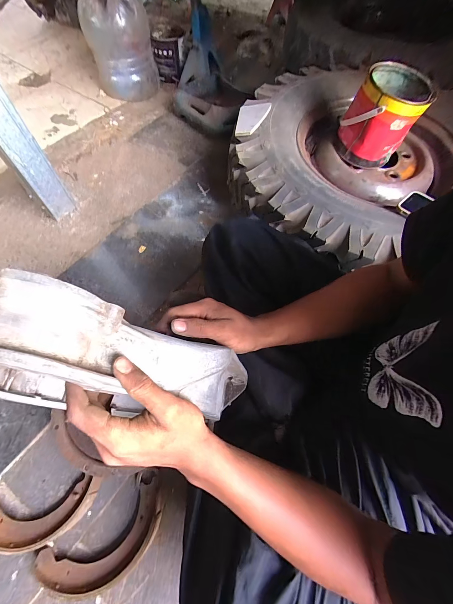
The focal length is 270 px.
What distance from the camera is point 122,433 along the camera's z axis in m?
0.221

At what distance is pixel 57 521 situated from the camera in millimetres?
483

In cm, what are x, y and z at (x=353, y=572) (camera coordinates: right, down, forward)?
(12.8, 27.2, 26.7)

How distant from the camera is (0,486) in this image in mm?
522

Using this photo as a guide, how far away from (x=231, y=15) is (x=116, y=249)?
1.468 m

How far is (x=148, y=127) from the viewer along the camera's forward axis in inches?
40.04

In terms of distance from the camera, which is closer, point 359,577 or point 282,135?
point 359,577

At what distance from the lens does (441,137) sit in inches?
25.84

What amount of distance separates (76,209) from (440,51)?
1182mm

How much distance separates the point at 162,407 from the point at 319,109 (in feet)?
2.875

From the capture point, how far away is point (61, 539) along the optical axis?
1.602ft

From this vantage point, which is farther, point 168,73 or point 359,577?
point 168,73

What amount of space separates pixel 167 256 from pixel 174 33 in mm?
1083

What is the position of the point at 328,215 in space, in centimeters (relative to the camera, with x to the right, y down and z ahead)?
(21.1, -18.0, 55.0)

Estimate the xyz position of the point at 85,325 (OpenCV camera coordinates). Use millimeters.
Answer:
(-119, 20, 223)

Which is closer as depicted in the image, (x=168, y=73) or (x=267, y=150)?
(x=267, y=150)

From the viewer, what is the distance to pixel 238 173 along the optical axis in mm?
664

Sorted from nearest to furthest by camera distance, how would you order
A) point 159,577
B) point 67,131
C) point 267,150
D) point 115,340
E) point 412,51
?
point 115,340 < point 159,577 < point 267,150 < point 412,51 < point 67,131

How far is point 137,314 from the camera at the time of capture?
2.190 feet

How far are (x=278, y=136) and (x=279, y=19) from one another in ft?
3.734

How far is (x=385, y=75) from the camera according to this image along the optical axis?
0.585 meters

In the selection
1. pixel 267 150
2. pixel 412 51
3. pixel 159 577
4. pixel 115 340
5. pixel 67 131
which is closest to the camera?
pixel 115 340

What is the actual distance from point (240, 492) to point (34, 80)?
1.749 m
